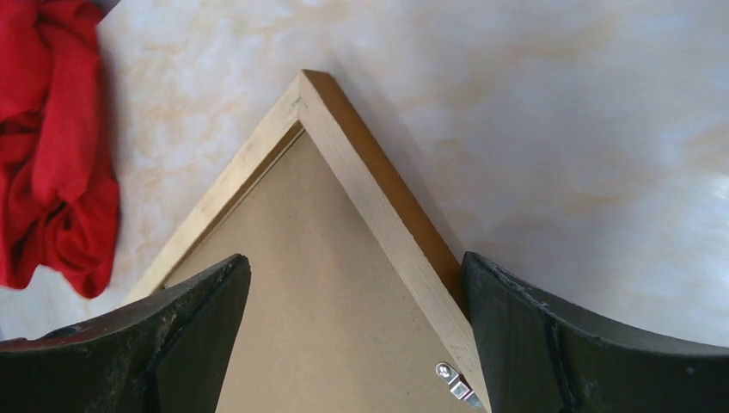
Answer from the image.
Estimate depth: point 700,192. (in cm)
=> I'd say 11.2 centimeters.
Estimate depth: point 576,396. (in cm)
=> I'd say 7.1 centimeters.
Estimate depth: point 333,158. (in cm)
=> I'd say 16.1 centimeters.
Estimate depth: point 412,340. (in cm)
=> I'd say 17.3 centimeters.
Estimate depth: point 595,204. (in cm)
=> I'd say 12.7 centimeters.
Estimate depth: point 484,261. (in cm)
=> I'd say 13.3 centimeters.
